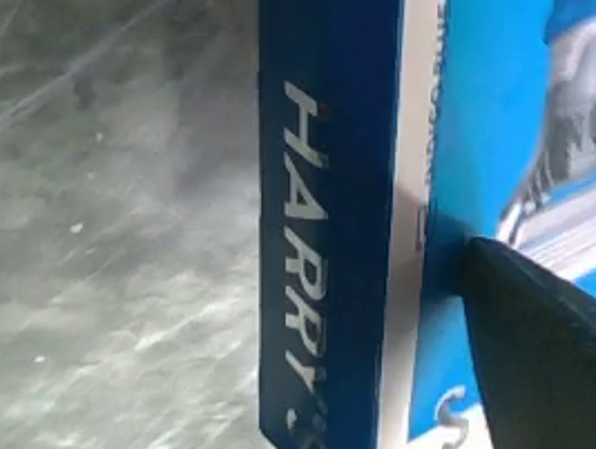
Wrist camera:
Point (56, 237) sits 194 millimeters from the camera.
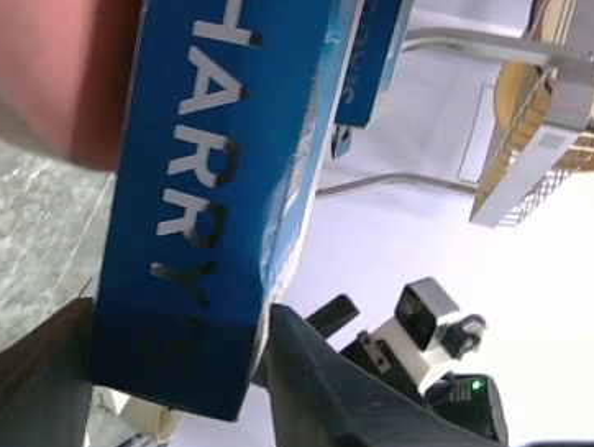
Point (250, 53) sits 114 millimeters from the camera.
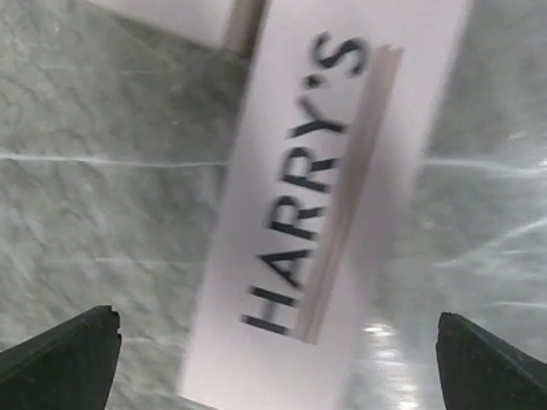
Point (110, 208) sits 225 millimeters from the camera.
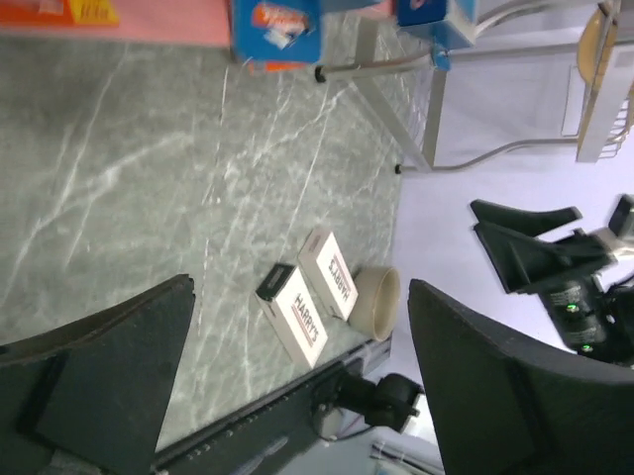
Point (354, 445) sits 856 millimeters from the camera.
